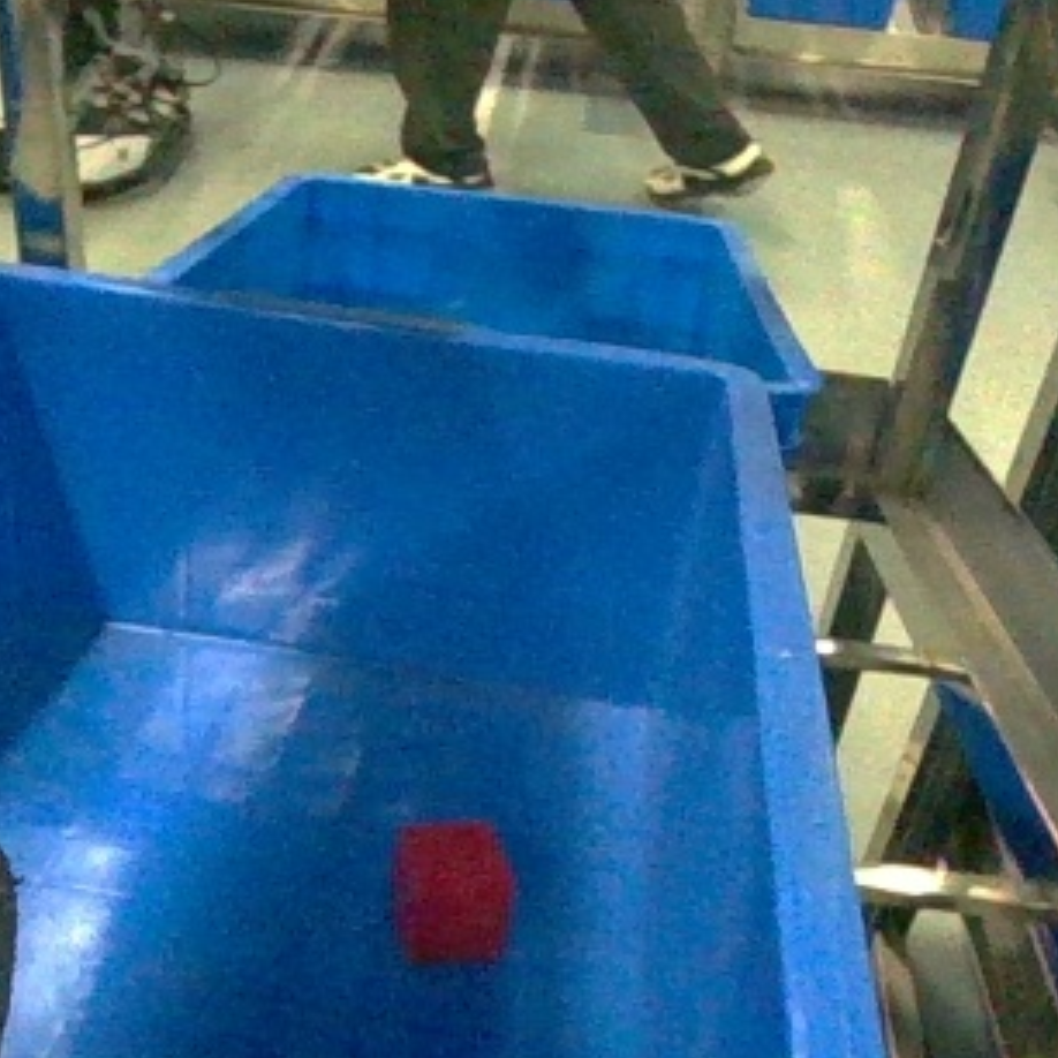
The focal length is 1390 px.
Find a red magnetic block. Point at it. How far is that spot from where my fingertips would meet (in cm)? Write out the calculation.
Where the fingertips would meet: at (592, 886), depth ≈ 10.1 cm
Red magnetic block: at (451, 873), depth ≈ 48.7 cm
Forward = object depth − fingertip depth = 48.7 − 10.1 = 38.6 cm
Right of the fingertips ≈ -1.5 cm
Down from the fingertips ≈ 8.3 cm
Distance = √(forward² + right² + down²) = √(38.6² + (-1.5)² + 8.3²) = 39.5 cm
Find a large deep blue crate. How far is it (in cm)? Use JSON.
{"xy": [433, 257], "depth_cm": 101.4}
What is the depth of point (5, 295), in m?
0.613
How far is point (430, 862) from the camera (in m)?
0.490
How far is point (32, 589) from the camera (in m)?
0.669
